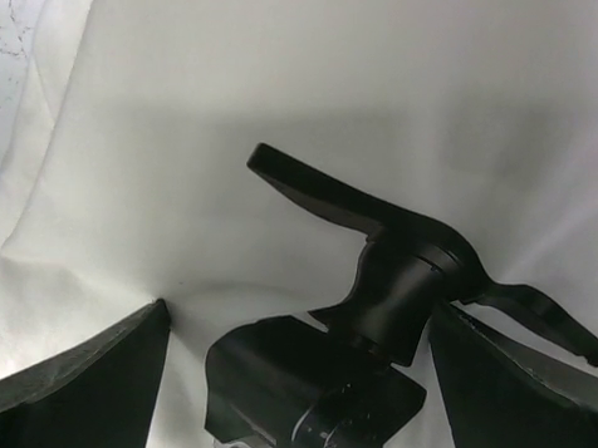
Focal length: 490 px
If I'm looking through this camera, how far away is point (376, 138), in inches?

about 5.4 inches

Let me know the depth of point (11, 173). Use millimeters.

about 160 millimeters

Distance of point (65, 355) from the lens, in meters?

about 0.103 meters

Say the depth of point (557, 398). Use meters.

about 0.077 meters

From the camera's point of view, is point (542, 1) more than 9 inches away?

no

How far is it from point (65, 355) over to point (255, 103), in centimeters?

about 8.0 centimeters

